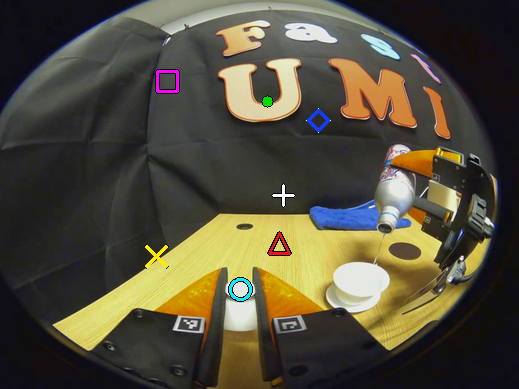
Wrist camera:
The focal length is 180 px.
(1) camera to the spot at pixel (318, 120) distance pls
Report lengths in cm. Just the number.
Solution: 52.9
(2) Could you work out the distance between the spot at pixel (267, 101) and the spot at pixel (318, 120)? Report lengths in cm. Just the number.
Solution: 19.5
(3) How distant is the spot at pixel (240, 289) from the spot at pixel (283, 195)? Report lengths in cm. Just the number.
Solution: 55.9
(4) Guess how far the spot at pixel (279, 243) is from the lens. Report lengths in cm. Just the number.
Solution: 44.0
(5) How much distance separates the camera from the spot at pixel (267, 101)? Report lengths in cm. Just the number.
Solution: 53.8
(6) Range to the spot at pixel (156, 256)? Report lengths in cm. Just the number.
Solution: 58.0
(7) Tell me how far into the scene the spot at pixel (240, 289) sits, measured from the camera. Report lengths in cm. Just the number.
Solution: 10.2
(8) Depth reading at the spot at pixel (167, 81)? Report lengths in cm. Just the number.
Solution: 50.0
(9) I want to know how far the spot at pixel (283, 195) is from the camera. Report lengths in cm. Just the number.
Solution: 64.7
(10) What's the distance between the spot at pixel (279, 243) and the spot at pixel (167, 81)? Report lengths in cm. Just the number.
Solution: 81.5
